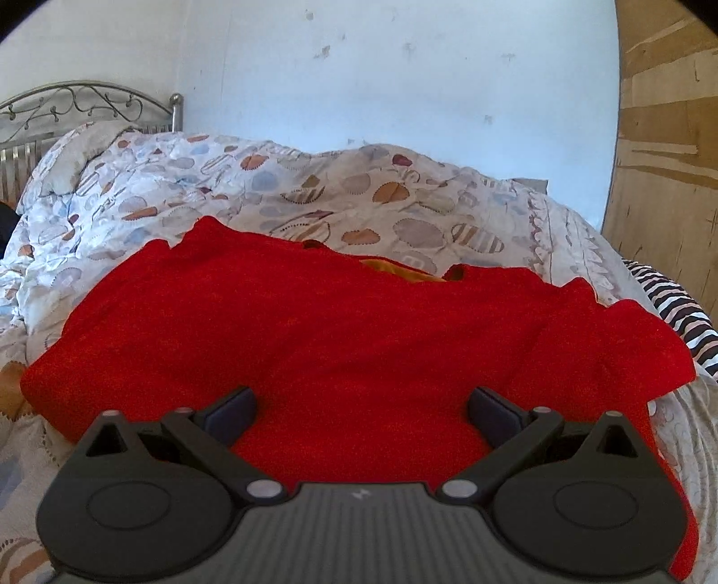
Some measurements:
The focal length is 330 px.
Operator: How far off is the spot at pixel (x=455, y=350) from whoever took this picture (meters)? Leave out the unit.
Robot: 0.162
Operator: Guess how far the spot at pixel (x=410, y=318) is from the lens. (Unit: meters) Leave out the unit.
Robot: 0.189
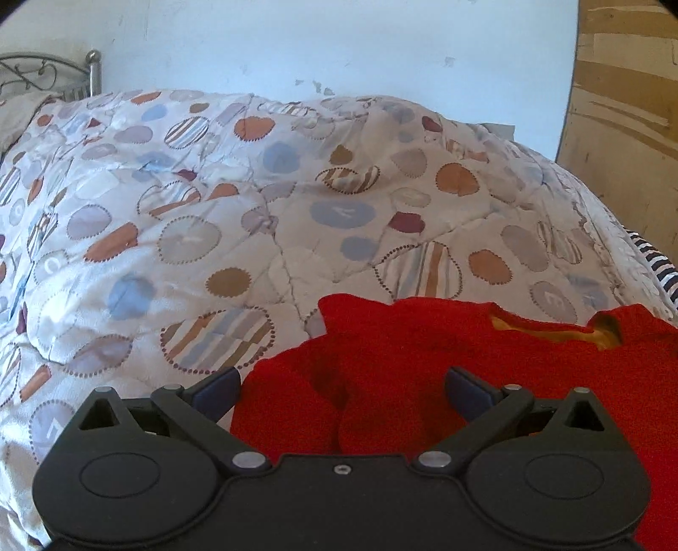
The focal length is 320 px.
Operator: How far off is the spot at pixel (x=289, y=413) from whoever took this picture (meters)? Leave out the unit.
Robot: 0.137
Operator: Guess how far the spot at pixel (x=163, y=162) is from the lens. (Unit: meters) Leave out the unit.
Robot: 0.372
